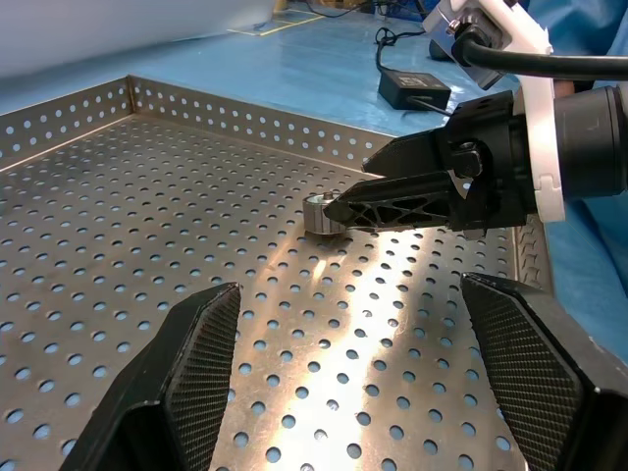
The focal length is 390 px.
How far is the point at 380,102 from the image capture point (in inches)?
20.79

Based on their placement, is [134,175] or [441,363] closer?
[441,363]

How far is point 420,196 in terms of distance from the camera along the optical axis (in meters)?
0.193

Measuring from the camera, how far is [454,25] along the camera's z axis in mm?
150

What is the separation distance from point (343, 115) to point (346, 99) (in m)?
0.062

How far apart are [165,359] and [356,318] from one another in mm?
156

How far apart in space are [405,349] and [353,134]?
0.662ft

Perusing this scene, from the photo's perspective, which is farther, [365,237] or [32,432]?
[365,237]

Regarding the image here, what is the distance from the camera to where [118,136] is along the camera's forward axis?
14.41 inches

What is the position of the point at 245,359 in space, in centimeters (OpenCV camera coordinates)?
(-3.4, 5.9, 18.8)

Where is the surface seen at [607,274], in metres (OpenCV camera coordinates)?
(0.216, 0.026, 0.283)

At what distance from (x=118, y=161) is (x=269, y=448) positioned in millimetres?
274

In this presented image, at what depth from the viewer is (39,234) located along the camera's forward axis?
24.5 cm

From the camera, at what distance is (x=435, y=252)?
10.50 inches

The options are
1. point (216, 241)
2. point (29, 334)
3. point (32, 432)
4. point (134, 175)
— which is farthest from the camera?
point (134, 175)

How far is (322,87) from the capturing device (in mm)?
557

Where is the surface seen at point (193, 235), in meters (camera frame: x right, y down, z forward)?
(-0.082, -0.003, 0.260)

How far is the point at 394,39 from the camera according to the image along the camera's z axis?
839 mm

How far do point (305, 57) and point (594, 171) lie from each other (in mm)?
624

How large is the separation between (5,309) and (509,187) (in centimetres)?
25.4

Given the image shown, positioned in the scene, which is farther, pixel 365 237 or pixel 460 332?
pixel 365 237

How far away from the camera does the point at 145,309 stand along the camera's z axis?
0.207m

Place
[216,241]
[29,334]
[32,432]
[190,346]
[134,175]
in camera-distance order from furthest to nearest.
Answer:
[134,175] → [216,241] → [29,334] → [32,432] → [190,346]
